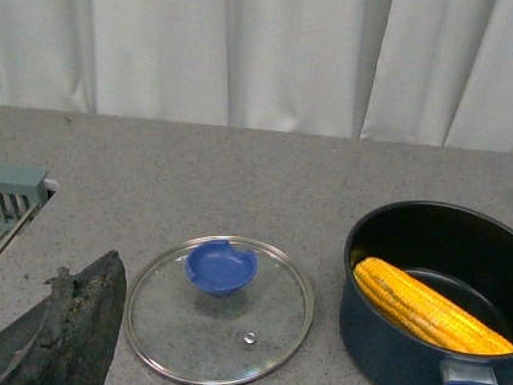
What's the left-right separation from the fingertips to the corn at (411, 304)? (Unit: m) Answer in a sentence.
The left/right gap between the gripper fingers and the corn at (411, 304) measures 0.088 metres right.
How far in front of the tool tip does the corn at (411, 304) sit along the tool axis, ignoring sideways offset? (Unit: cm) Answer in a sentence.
Along where the gripper points, the separation between its tips and the corn at (411, 304) is 19.5 centimetres.
